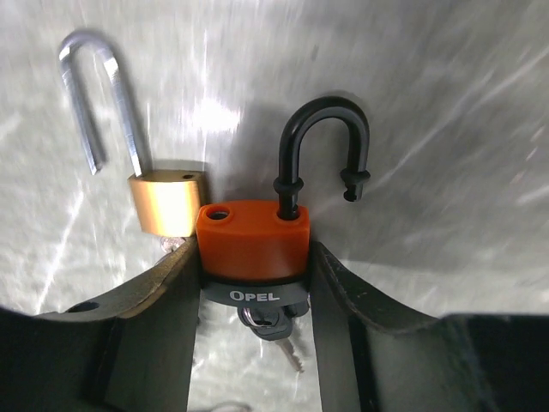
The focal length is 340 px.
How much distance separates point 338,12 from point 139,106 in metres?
0.080

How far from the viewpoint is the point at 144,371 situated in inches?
2.82

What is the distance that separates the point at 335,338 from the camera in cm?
8.4

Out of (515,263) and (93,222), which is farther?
(93,222)

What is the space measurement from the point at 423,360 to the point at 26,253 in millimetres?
219

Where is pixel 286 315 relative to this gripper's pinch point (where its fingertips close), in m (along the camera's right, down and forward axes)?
(0.012, 0.032, 0.007)

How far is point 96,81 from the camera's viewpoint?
127 mm

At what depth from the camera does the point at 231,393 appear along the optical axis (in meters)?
0.234

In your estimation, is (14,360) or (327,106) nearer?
(14,360)

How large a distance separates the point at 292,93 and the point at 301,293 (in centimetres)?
7.6

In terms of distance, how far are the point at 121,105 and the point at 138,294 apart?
0.080m

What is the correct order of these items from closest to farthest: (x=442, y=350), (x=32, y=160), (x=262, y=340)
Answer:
(x=442, y=350) < (x=32, y=160) < (x=262, y=340)

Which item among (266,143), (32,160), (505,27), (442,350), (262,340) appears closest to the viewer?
(442,350)

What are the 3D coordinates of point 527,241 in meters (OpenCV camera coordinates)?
(0.100, 0.013, 0.131)

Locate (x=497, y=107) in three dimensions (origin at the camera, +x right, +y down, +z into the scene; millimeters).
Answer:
(73, -33, 108)

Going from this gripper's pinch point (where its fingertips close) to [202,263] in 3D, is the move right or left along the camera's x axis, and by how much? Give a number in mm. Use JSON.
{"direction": "left", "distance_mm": 21}

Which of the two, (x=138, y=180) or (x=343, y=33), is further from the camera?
(x=138, y=180)

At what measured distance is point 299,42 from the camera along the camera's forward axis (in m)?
0.108

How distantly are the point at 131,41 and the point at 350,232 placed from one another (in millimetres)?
111

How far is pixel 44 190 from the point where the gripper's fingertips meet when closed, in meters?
0.109

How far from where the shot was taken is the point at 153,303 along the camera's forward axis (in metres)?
0.079

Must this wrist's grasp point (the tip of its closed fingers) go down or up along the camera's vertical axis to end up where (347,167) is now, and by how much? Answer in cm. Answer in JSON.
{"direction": "up", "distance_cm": 3.2}

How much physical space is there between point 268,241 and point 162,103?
0.066 metres

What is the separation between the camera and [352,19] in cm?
10.2

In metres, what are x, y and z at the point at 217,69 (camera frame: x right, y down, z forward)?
(-0.020, -0.048, 0.117)

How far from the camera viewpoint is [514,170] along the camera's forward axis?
0.118 meters

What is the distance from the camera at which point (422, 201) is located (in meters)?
0.130
